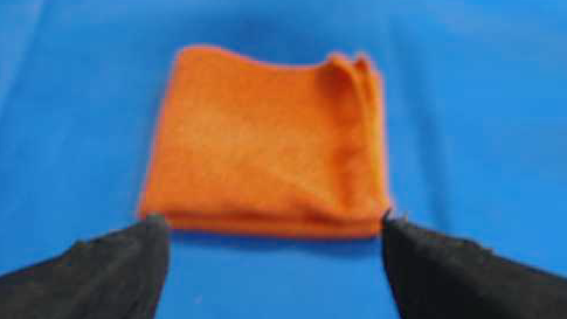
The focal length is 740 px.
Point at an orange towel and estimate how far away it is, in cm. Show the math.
Position in the image: (270, 148)
Edge pixels: (156, 136), (384, 150)
Size in the image = √((384 - 156)² + (150 - 136)²) = 228 px
Real size ≈ 14.0 cm
Distance = focal length · real size / size in the image = 740 · 14.0 / 228 = 45.4 cm
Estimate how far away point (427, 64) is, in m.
0.545
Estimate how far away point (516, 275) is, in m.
0.105
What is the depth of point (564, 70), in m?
0.545
